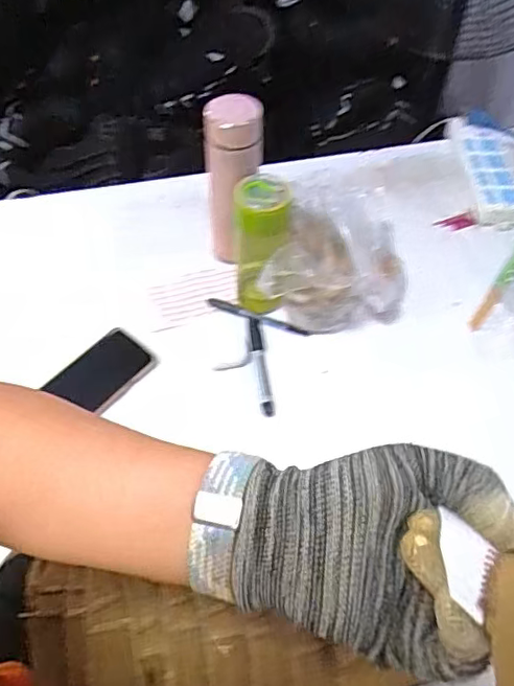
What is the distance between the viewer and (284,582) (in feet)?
0.841

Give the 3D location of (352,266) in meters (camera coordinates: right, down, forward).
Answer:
(0.120, -0.097, 0.726)

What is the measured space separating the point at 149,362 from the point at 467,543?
54.6 cm

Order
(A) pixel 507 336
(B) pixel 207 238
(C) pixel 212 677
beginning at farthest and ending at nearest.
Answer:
(B) pixel 207 238 → (A) pixel 507 336 → (C) pixel 212 677

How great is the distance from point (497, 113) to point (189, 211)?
0.903 m

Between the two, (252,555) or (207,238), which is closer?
(252,555)

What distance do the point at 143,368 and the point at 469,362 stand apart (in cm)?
42.0

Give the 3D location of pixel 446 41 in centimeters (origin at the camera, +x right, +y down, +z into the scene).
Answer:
(44.0, -69.9, 131.9)

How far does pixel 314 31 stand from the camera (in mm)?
1638

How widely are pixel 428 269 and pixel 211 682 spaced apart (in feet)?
2.059

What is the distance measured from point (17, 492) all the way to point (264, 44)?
1648mm

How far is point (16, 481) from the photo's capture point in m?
0.294

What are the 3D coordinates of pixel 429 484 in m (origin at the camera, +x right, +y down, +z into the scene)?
(0.075, 0.061, 0.257)

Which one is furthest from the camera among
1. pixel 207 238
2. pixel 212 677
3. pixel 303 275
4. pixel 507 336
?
pixel 207 238

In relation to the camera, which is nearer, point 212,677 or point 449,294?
point 212,677

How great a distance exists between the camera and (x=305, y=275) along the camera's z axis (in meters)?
0.664

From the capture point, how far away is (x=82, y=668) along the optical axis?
0.420 metres

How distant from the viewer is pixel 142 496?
282 millimetres

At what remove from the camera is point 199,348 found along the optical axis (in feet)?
2.456

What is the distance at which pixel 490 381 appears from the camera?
0.747 m

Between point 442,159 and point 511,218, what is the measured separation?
0.169 m

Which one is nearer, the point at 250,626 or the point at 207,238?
the point at 250,626

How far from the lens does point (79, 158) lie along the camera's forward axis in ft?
4.898
